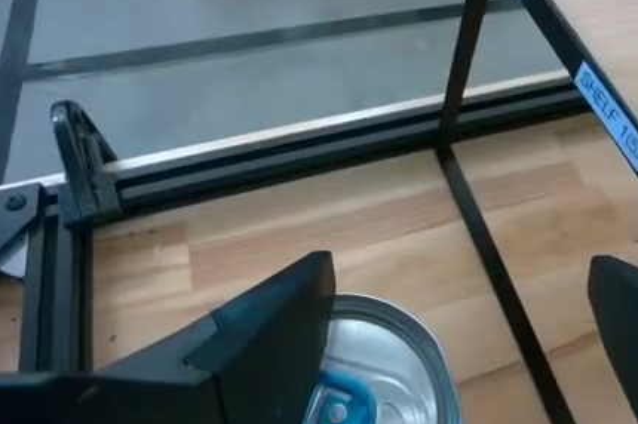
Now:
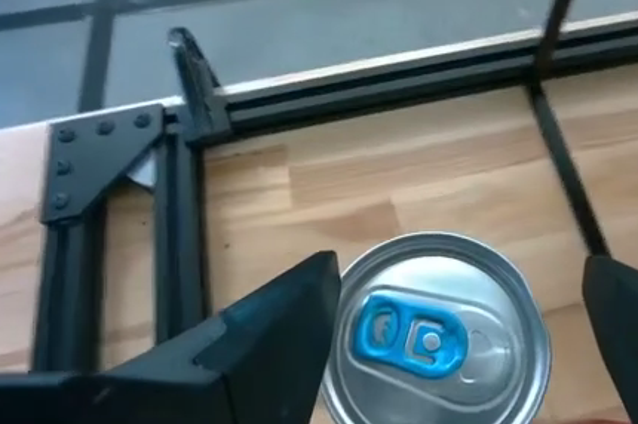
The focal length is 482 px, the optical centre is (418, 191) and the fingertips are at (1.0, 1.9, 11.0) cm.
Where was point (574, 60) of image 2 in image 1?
[479, 122]
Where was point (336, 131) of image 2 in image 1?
[239, 204]
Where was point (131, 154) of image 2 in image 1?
out of view
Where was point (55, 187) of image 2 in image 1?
out of view
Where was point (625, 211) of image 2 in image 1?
[537, 269]
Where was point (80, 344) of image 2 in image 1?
out of view
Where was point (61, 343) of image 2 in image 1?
out of view
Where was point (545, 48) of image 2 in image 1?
[448, 112]
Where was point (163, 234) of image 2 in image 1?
[33, 330]
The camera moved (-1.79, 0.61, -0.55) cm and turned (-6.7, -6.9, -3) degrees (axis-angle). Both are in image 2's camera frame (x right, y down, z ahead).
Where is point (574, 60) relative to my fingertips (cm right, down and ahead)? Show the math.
In image 1: (479, 122)
Lens distortion: small
Corrected for the turn = (479, 122) rotated by (6.7, 6.9, 3) degrees = (547, 66)
Parallax in x = 547 - 574 = -27 px
Pixels from centre = 547 - 418 = 129 px
Depth = (focal length * move right - pixels from centre * move ahead) / parallax = (482 * (-1.79) - 129 * (-0.55)) / (-27) = (-862.78 - (-70.95)) / (-27) = -791.83 / (-27) = 29.3 cm
Right of the camera = (x - centre x) * depth / focal length = (574 - 418) * 29.3 / 482 = 9.5 cm
Down from the camera = (y - centre y) * depth / focal length = (60 - 191) * 29.3 / 482 = -8.0 cm
Offset = (right, down, depth) - fingertips = (9.5, -8.0, 29.3) - (1.0, 1.9, 11.0) = (8.5, -9.9, 18.3) cm
If I closed now, would that point be between the fingertips? no
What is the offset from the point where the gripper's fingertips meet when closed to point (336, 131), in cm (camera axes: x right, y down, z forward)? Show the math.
In image 1: (239, 204)
Lens distortion: small
Corrected for the turn = (239, 204) rotated by (6.7, 6.9, 3) degrees = (303, 140)
Parallax in x = 303 - 336 = -33 px
Pixels from centre = 303 - 418 = -115 px
Depth = (focal length * move right - pixels from centre * move ahead) / parallax = (482 * (-1.79) - (-115) * (-0.55)) / (-33) = (-862.78 - 63.25) / (-33) = -926.03 / (-33) = 28.1 cm
Right of the camera = (x - centre x) * depth / focal length = (336 - 418) * 28.1 / 482 = -4.8 cm
Down from the camera = (y - centre y) * depth / focal length = (131 - 191) * 28.1 / 482 = -3.5 cm
Offset = (right, down, depth) - fingertips = (-4.8, -3.5, 28.1) - (1.0, 1.9, 11.0) = (-5.8, -5.4, 17.1) cm
If I closed now, would that point be between the fingertips? no
